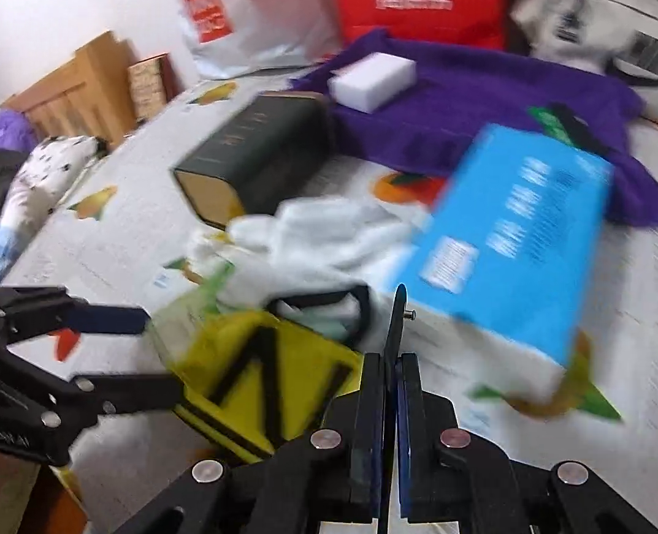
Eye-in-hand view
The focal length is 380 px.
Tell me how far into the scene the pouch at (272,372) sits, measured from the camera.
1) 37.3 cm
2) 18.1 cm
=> 2
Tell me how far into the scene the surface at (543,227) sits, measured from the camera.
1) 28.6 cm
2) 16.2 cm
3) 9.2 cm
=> 2
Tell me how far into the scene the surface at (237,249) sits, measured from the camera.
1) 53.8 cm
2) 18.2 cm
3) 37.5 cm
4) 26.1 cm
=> 4
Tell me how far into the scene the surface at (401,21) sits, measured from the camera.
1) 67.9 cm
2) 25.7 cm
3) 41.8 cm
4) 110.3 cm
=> 3
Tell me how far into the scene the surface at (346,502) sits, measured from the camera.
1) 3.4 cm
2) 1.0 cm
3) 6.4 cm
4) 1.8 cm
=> 3
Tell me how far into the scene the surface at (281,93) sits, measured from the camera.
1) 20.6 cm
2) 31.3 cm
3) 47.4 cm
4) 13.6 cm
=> 2
